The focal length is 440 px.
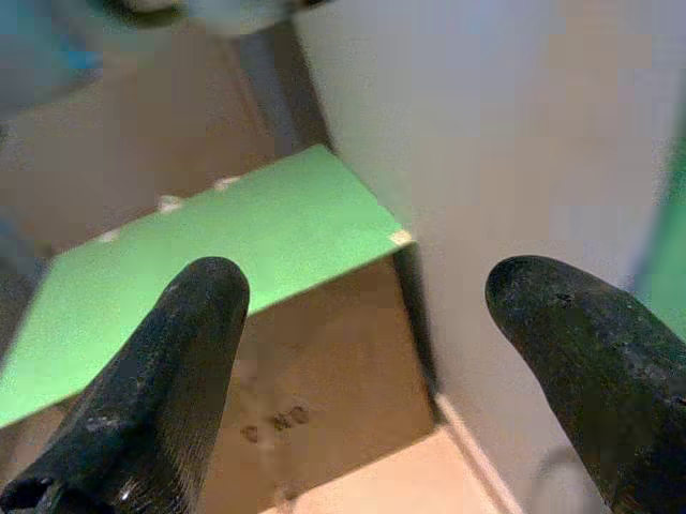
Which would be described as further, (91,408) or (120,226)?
(120,226)

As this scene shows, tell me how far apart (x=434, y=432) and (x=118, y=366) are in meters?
0.895

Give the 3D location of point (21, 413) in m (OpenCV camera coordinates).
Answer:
(-0.404, 0.211, 0.544)

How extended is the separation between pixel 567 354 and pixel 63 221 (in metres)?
1.037

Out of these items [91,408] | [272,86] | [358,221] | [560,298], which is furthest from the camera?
[272,86]

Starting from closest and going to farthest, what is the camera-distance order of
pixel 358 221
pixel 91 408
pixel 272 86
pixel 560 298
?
pixel 91 408, pixel 560 298, pixel 358 221, pixel 272 86

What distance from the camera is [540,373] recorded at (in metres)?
0.086

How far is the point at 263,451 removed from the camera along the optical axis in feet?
2.427

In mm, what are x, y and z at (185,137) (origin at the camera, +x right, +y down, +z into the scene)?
(-319, -224, 882)

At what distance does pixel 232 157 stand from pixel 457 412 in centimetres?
67.6

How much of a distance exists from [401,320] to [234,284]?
575mm

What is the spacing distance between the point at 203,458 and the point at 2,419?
647mm

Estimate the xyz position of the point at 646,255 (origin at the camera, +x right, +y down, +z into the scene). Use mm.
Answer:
(159, 4, 225)

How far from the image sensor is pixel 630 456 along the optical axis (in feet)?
0.211

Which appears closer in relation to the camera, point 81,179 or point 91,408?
point 91,408

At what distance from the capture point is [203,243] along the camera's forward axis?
74.9 centimetres

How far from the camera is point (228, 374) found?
0.092 metres

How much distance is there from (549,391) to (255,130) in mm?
896

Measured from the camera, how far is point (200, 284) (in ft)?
0.284

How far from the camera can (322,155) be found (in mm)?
881

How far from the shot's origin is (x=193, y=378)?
0.069 metres

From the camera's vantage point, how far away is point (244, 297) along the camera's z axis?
10.3 centimetres

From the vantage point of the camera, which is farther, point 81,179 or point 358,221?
point 81,179
